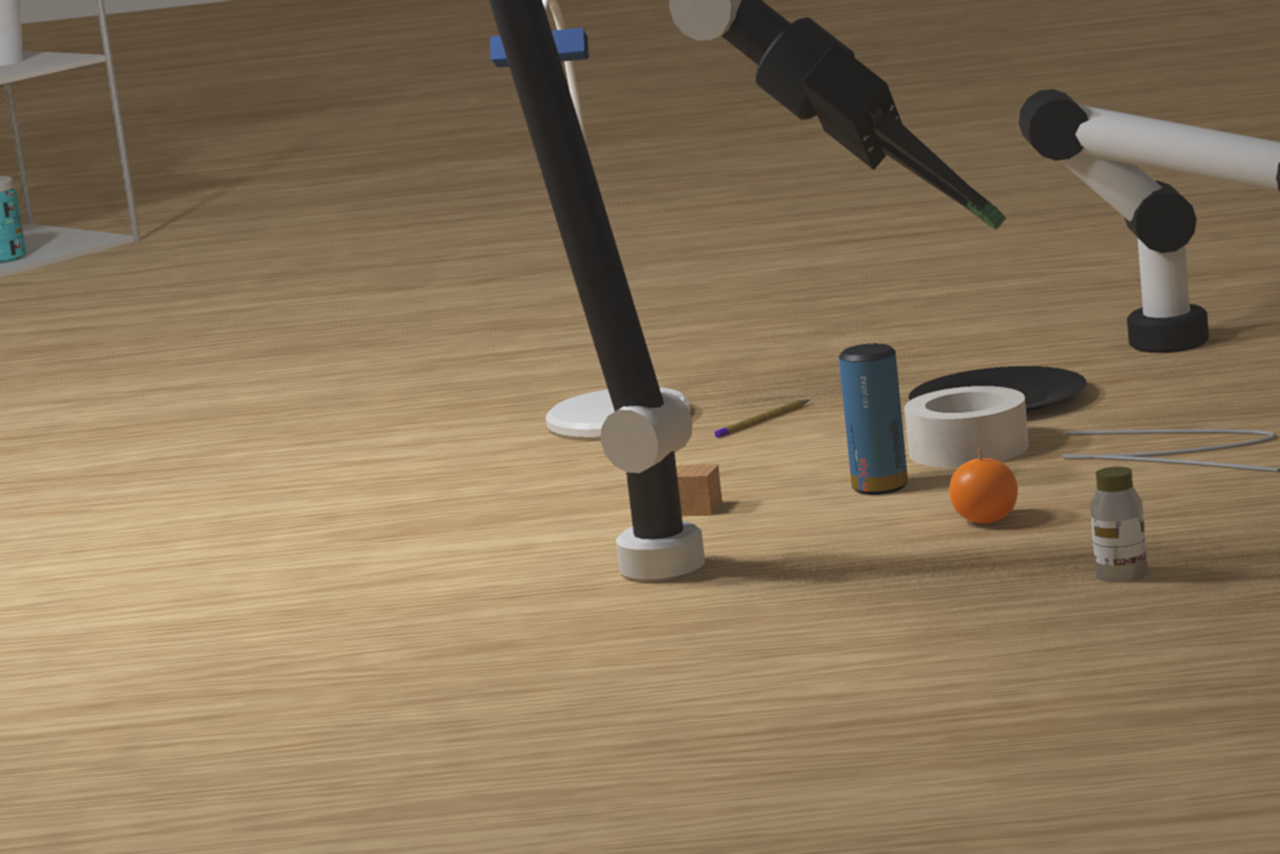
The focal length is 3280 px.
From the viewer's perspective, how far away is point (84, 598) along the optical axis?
3013 mm

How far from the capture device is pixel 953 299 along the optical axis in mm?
3781

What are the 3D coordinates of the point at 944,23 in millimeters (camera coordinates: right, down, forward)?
(547, -724, 5886)

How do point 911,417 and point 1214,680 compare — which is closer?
point 1214,680

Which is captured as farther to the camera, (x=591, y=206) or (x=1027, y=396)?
(x=1027, y=396)

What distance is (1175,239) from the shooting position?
3.405 meters

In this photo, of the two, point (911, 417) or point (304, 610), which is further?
point (911, 417)

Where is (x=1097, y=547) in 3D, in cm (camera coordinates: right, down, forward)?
(38.0, 10.0, 272.3)

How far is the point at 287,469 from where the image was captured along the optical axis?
133.04 inches

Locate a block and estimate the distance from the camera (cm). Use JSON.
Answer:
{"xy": [699, 489], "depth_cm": 303.9}

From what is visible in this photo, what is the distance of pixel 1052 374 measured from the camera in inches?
132.02

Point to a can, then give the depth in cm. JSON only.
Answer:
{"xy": [873, 418], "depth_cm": 302.4}

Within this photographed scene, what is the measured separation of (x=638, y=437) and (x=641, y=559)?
0.360 ft

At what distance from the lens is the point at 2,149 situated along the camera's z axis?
224.66 inches

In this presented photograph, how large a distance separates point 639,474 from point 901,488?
315mm

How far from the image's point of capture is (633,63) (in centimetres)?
584.4

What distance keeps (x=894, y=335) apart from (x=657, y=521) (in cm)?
84.6

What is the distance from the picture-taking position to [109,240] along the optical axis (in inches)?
185.36

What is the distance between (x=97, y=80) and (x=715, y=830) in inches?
173.01
